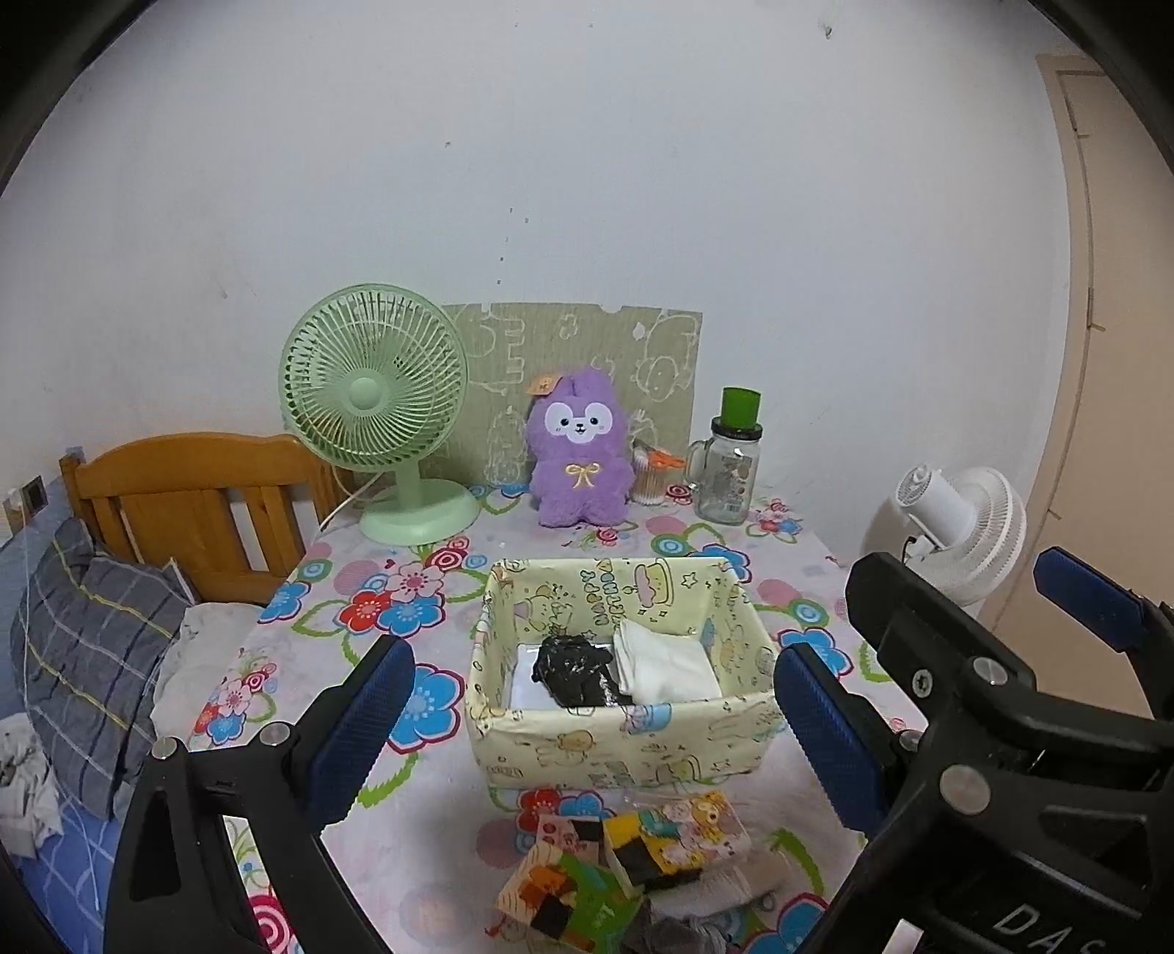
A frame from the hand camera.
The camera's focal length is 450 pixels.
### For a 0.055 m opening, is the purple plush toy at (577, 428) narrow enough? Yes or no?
No.

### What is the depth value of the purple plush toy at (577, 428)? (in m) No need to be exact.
0.59

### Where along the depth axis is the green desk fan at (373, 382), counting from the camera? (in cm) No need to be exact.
40

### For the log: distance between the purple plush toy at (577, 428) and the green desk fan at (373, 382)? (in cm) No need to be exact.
27

